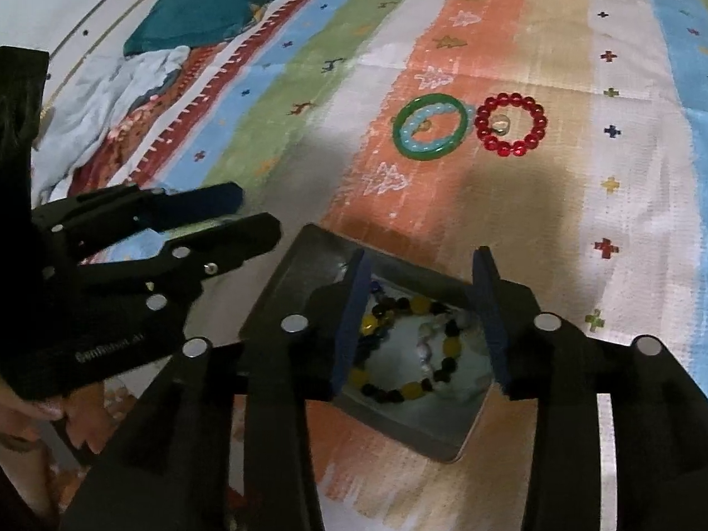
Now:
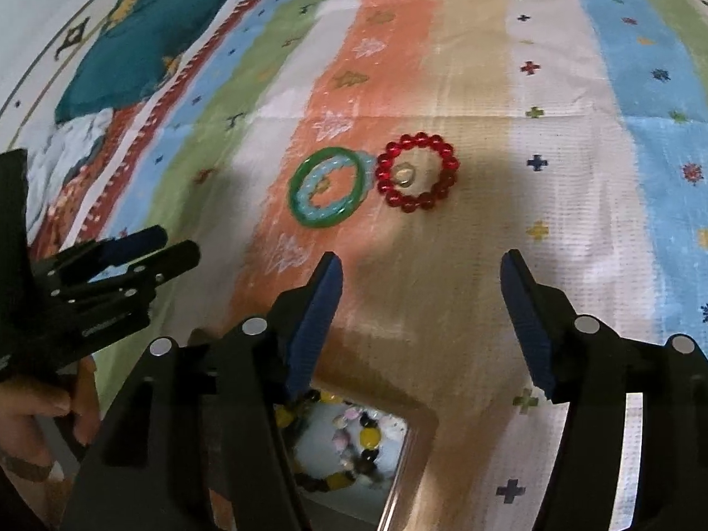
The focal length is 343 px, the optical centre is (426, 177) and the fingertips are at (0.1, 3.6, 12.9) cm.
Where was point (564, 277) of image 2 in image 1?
[629, 225]
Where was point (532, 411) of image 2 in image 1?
[598, 331]
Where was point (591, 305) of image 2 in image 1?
[651, 249]
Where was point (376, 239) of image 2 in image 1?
[474, 174]
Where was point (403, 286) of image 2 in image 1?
[497, 214]
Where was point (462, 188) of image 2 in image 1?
[550, 142]
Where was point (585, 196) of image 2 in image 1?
[649, 163]
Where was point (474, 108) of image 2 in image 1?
[561, 81]
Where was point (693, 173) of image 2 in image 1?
out of view
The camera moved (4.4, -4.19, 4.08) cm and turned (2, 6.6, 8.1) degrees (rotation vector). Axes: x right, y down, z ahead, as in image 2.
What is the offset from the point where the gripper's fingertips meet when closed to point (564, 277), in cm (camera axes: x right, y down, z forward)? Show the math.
In image 1: (629, 225)
Lens distortion: too large to triangulate
Estimated depth ≈ 20.6 cm
Right of the camera ≈ 9.1 cm
Down from the camera ≈ 6.6 cm
From the fingertips = (right, down, depth) - fingertips = (9.1, 6.6, 20.6) - (0.1, 3.6, 12.9) = (9.0, 3.0, 7.7) cm
Between the fingers? no
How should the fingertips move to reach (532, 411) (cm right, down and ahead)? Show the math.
In image 1: (598, 331)
Lens distortion: too large to triangulate
Estimated depth ≈ 15.7 cm
Right of the camera ≈ 6.1 cm
Down from the camera ≈ 13.5 cm
From the fingertips = (right, down, depth) - fingertips = (6.1, 13.5, 15.7) - (0.1, 3.6, 12.9) = (6.0, 9.9, 2.8) cm
Between the fingers? no
